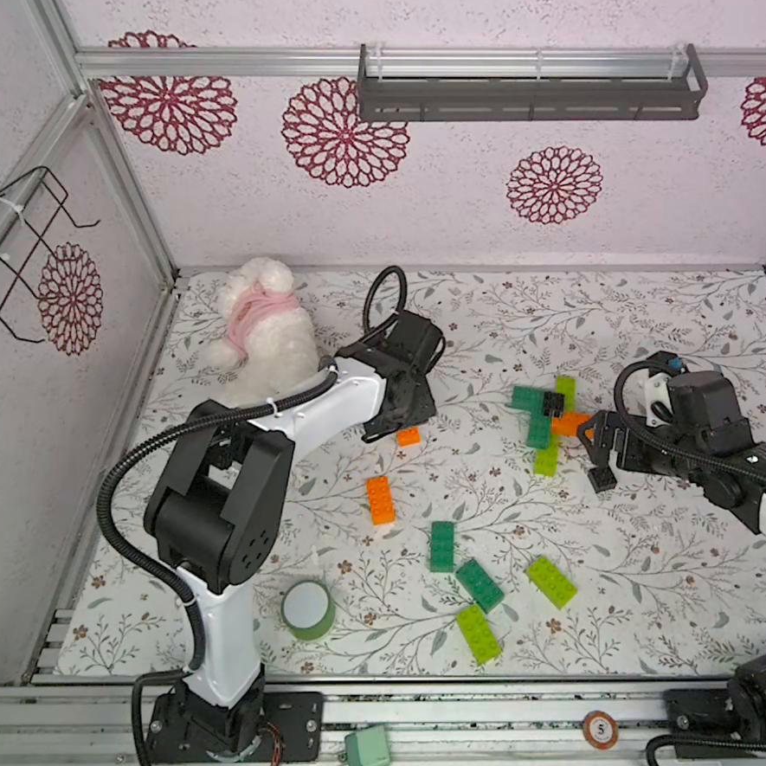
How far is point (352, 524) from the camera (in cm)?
91.8
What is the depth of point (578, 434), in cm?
83.8
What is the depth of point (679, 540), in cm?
90.5
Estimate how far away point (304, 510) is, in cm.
92.9
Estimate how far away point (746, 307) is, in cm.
118.4
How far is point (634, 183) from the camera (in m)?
1.142
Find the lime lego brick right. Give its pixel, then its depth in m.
(566, 386), 1.035 m
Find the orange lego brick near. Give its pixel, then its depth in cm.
(379, 489), 93.7 cm
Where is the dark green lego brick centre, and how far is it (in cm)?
(531, 400), 101.1 cm
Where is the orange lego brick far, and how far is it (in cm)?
(567, 425), 97.7 cm
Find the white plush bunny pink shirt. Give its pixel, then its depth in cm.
(267, 346), 103.3 cm
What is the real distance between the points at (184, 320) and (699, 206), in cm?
96.3
